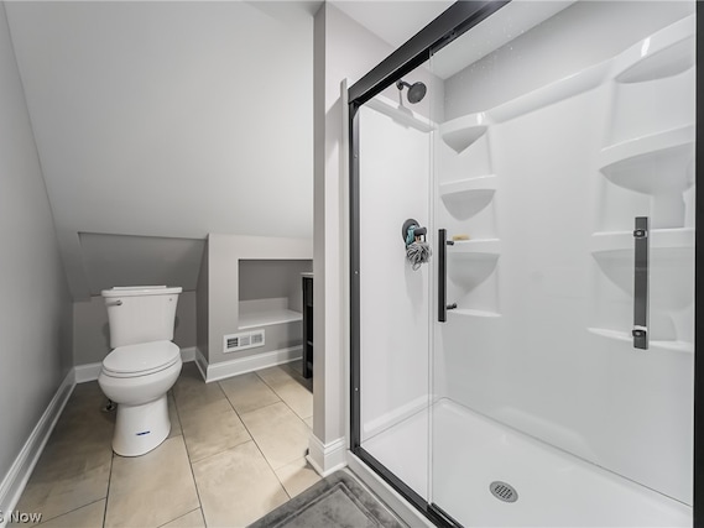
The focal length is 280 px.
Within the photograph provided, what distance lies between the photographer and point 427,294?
172cm

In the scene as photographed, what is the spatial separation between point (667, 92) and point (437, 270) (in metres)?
1.14

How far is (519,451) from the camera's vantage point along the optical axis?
1.37m

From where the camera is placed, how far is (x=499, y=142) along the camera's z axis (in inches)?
62.9

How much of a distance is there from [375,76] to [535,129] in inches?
35.3

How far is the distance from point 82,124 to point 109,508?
70.1 inches

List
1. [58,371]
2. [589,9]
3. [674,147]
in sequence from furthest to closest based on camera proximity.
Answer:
[58,371], [589,9], [674,147]

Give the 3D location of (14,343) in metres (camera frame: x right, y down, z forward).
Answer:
(-1.47, 0.34, 1.31)

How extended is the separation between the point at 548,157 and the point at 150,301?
2.58 m

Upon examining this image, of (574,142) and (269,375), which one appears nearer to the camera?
(574,142)

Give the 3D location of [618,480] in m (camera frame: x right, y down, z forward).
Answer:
(1.14, 0.92, 1.16)

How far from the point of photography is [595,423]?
124 cm

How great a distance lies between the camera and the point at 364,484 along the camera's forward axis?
126 centimetres

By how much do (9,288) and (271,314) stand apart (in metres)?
1.90

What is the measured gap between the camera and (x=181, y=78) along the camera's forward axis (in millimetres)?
1491

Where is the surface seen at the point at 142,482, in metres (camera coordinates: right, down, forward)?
(-0.92, 0.97, 1.30)

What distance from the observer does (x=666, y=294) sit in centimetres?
106

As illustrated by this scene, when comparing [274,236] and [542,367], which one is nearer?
[542,367]

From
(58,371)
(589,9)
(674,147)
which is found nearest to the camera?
(674,147)

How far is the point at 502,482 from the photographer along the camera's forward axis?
4.03 feet

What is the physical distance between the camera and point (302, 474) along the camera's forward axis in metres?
1.33

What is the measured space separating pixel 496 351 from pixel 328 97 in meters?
1.64
